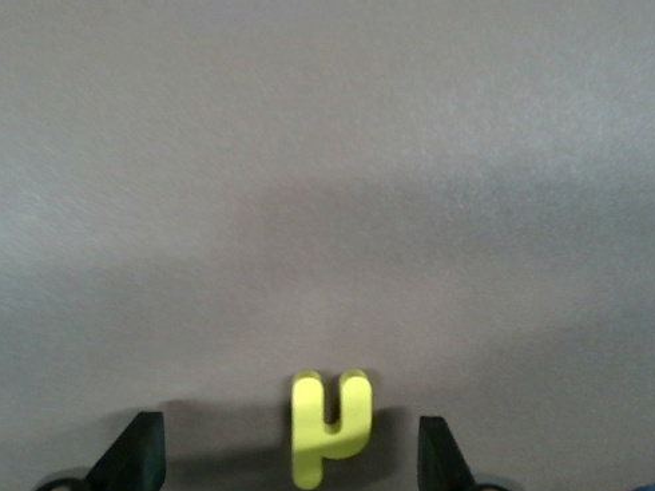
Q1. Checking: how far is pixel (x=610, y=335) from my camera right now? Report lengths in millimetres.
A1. 166 millimetres

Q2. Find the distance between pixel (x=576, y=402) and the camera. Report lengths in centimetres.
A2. 16.6 centimetres

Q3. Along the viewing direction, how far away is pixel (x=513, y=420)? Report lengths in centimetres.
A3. 16.4 centimetres

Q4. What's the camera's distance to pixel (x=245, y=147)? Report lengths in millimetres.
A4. 154 millimetres

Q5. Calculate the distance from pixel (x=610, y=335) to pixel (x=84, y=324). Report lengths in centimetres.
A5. 16.3 centimetres

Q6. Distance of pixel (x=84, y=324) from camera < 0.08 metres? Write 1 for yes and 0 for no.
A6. 0

